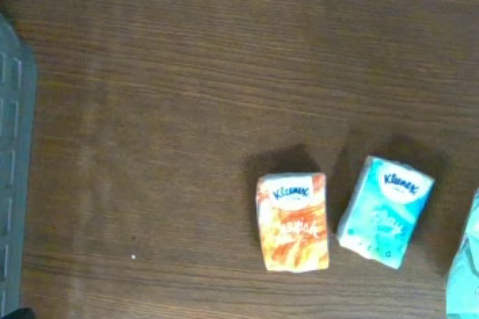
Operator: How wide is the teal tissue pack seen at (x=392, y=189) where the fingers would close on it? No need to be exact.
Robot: It's about 2 in across.
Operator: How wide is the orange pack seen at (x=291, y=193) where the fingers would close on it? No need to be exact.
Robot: It's about 2 in across.
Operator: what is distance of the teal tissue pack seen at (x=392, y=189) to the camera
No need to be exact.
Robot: That's 13 in.
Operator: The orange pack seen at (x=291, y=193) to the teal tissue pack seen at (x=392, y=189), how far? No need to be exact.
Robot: I get 3 in.
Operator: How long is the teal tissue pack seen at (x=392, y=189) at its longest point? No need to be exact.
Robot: 3 in or so.
